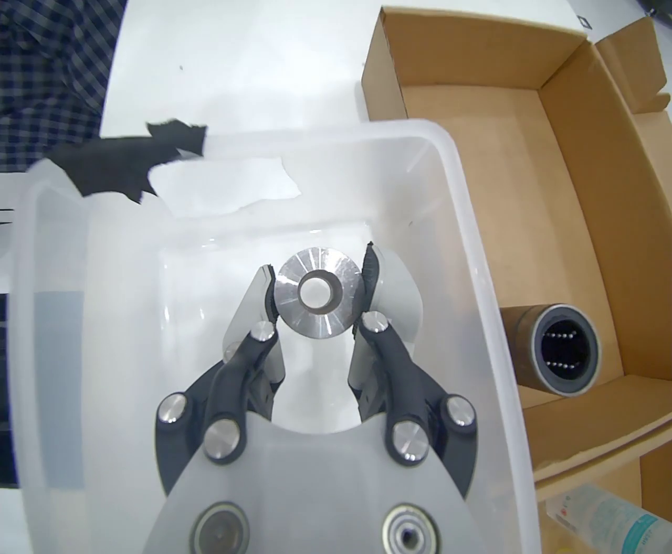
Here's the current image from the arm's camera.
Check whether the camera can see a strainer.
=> No.
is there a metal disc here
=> Yes.
